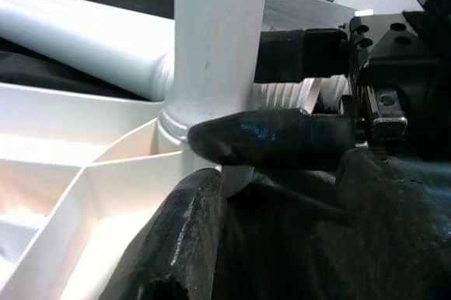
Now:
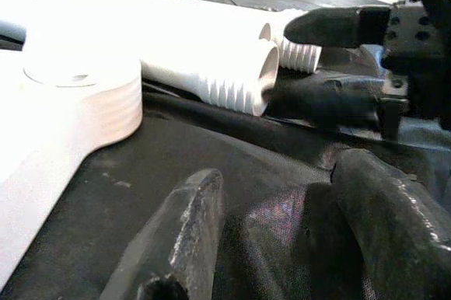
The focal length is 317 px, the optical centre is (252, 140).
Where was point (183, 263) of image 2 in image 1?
on the gripper
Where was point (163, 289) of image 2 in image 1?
on the gripper
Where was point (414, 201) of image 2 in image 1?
on the gripper
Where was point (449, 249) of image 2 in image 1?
on the gripper
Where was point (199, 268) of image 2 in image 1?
on the gripper
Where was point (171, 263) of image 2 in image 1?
on the gripper
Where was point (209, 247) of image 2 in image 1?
on the gripper
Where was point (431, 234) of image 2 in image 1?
on the gripper
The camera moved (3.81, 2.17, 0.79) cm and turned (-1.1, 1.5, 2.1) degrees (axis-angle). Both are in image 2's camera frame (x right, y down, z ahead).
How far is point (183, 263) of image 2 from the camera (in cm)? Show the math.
Match in image 1: it moves with the camera, so can't triangulate
Depth by eye ≈ 6.0 cm
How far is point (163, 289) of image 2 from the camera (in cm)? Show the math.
Match in image 1: it moves with the camera, so can't triangulate
Depth by eye ≈ 5.6 cm
